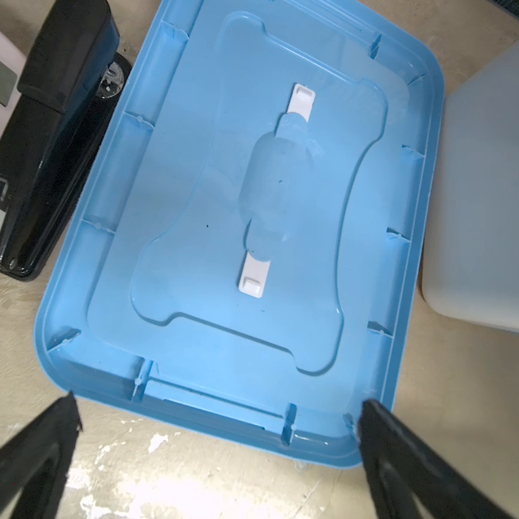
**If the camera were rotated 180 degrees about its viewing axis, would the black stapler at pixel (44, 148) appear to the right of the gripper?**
yes

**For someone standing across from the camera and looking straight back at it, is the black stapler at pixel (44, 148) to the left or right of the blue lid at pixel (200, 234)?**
right

